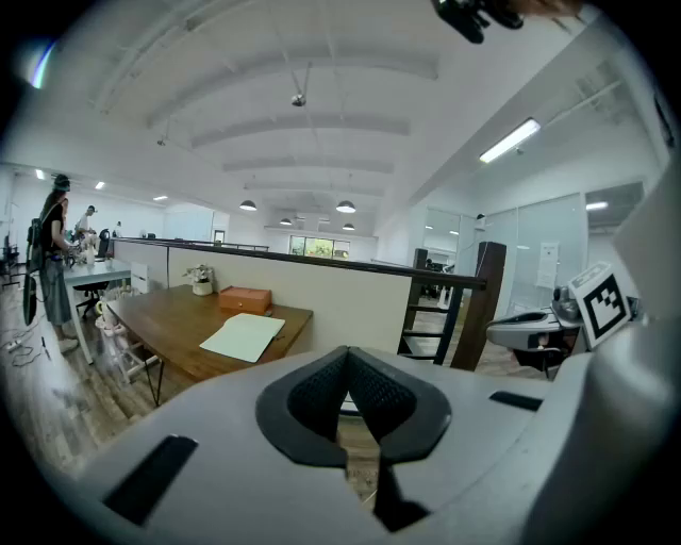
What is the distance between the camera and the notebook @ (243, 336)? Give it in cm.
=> The notebook @ (243, 336) has a depth from the camera of 47.2 cm.
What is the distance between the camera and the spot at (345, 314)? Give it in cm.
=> The spot at (345, 314) has a depth from the camera of 84.9 cm.
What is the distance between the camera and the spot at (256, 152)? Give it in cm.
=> The spot at (256, 152) has a depth from the camera of 336.7 cm.
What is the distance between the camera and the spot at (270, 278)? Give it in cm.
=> The spot at (270, 278) has a depth from the camera of 84.8 cm.
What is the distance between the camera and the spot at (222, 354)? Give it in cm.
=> The spot at (222, 354) has a depth from the camera of 36.7 cm.
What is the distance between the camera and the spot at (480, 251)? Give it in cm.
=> The spot at (480, 251) has a depth from the camera of 93.9 cm.
